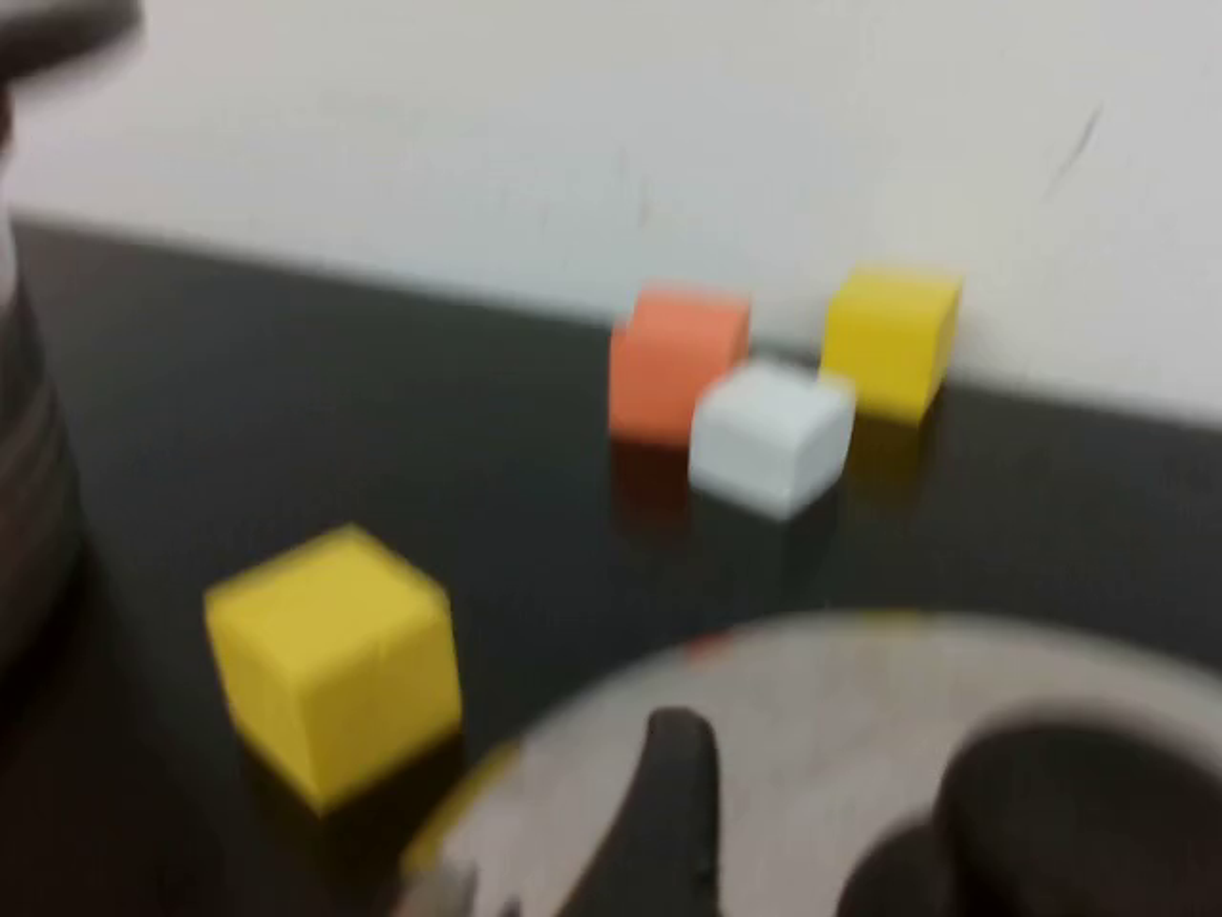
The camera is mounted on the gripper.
If you cut the photo vertically between the yellow cube at x=333, y=640 and the orange cube at x=680, y=342, would the orange cube at x=680, y=342 be on the right-hand piece?
(a) no (b) yes
b

If the camera's view of one object were obstructed by the other after lining them up, which would be getting obstructed, the yellow cube at x=333, y=640 or the white cube at x=774, y=425?
(a) the white cube (b) the yellow cube
a

Between the yellow cube at x=333, y=640 and the orange cube at x=680, y=342, which has the larger pixel column number, counting from the image's left edge: the yellow cube at x=333, y=640 or the orange cube at x=680, y=342?
(a) the orange cube (b) the yellow cube
a

Suppose the photo is turned upside down. Does the yellow cube at x=333, y=640 end up nearer the bottom than the orange cube at x=680, y=342?
(a) no (b) yes
a

Subtracting the camera distance of the white cube at x=774, y=425 from that of the yellow cube at x=333, y=640, is the result negative or positive?
(a) positive (b) negative
b

